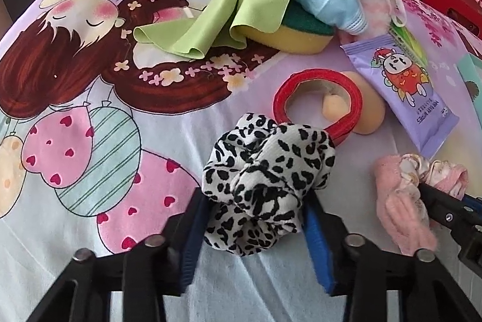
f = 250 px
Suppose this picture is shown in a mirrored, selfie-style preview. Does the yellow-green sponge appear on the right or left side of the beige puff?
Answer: right
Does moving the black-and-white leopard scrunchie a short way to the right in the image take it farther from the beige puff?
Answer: no
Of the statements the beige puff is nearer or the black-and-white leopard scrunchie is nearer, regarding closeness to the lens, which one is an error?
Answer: the beige puff is nearer
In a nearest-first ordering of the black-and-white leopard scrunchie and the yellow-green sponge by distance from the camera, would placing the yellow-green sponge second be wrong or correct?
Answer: correct
